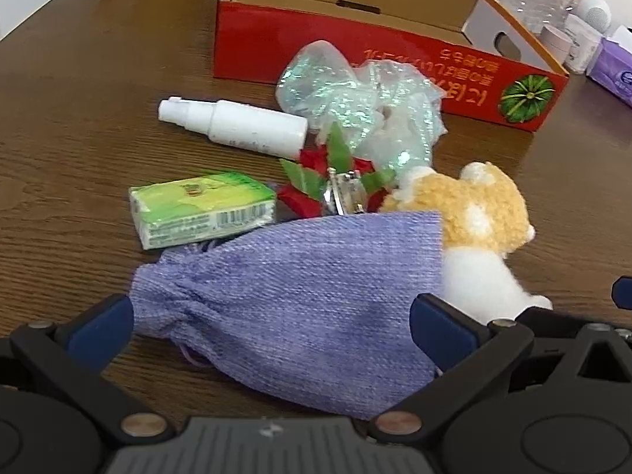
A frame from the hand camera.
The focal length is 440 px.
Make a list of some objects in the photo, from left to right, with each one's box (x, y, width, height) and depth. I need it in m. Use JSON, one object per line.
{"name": "purple cloth", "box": [129, 212, 312, 206], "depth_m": 0.187}
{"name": "green box", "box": [129, 172, 147, 78], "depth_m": 0.196}
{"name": "white bottle", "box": [159, 97, 149, 64], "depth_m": 0.271}
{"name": "iridescent plastic wrap", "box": [276, 41, 170, 134], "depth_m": 0.275}
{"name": "plush toy", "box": [380, 163, 172, 160], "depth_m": 0.203}

